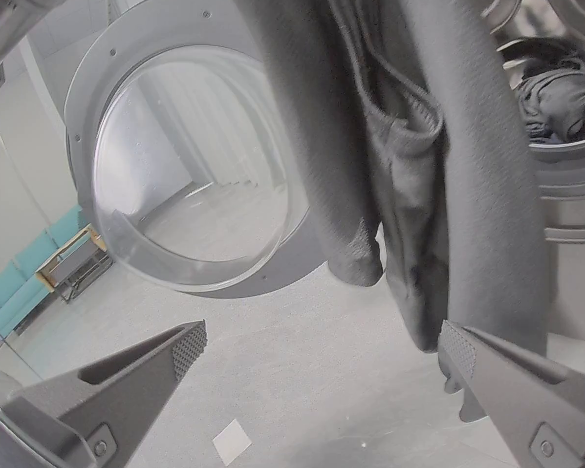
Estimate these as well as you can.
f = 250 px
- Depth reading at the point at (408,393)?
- 0.386 m
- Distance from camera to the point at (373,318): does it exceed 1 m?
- no
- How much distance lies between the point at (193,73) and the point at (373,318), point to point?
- 0.566 m
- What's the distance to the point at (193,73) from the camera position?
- 0.249 m
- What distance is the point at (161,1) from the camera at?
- 0.201 m
